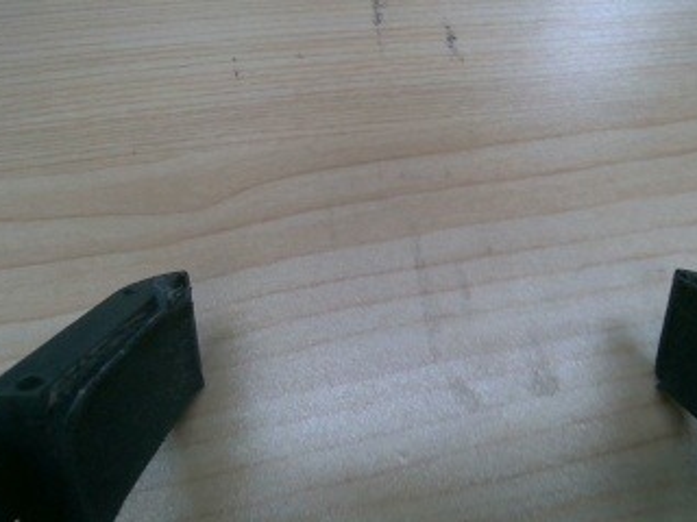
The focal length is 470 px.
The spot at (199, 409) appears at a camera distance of 0.109 metres.
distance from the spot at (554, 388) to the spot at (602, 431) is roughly 0.013 metres
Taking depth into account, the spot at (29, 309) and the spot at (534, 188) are 0.135 metres apart.
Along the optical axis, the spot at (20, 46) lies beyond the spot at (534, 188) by 0.030 metres.
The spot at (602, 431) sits 0.102 metres from the camera.
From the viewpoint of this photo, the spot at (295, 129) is 0.140 metres away.
